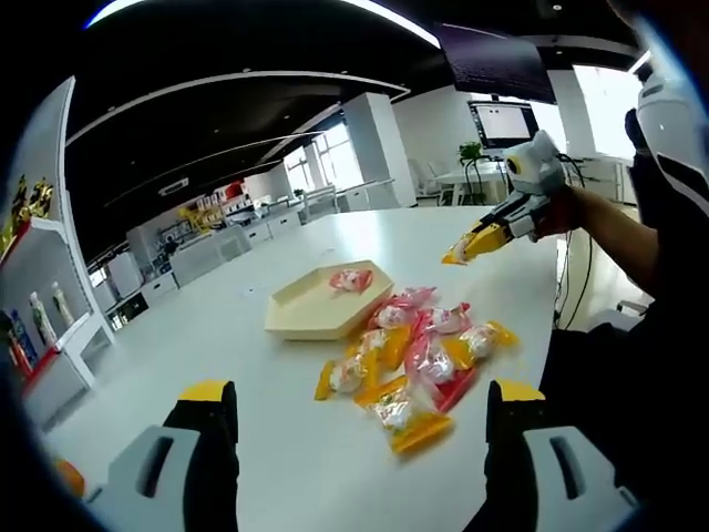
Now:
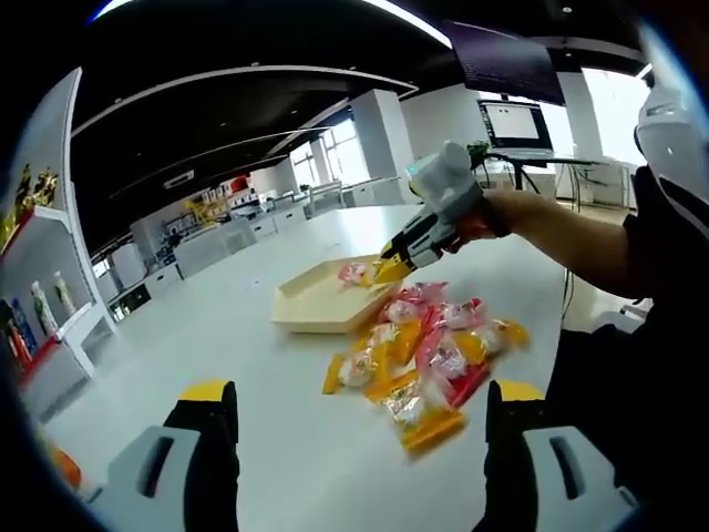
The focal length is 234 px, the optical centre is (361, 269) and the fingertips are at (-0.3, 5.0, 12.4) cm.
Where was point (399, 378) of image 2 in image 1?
[388, 384]
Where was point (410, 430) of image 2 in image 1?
[398, 435]
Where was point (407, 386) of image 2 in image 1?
[395, 391]
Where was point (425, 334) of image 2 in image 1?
[414, 339]
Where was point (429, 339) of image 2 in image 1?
[417, 345]
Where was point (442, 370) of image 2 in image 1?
[430, 376]
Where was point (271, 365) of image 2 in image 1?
[266, 372]
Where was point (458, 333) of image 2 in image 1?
[446, 337]
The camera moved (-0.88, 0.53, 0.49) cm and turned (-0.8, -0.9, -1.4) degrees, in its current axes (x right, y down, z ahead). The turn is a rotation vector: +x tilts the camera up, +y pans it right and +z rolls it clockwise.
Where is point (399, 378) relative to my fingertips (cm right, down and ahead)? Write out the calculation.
Same point in image 1: (388, 384)
Lens distortion: too large to triangulate
Depth by eye: about 18.6 cm
Right of the camera: about 3.3 cm
Down from the camera: about 9.5 cm
From the fingertips = (right, down, depth) - fingertips = (3.3, 9.5, 18.6) - (-0.3, 5.0, 12.4) = (3.6, 4.5, 6.2) cm
Would the fingertips close on that exact spot? no
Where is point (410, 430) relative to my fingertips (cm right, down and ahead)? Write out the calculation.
Same point in image 1: (398, 435)
Lens distortion: too large to triangulate
Depth by eye: about 14.1 cm
Right of the camera: about 3.6 cm
Down from the camera: about 12.0 cm
From the fingertips = (right, down, depth) - fingertips = (3.6, 12.0, 14.1) - (-0.3, 5.0, 12.4) = (3.9, 7.0, 1.7) cm
Would the fingertips close on that exact spot? no
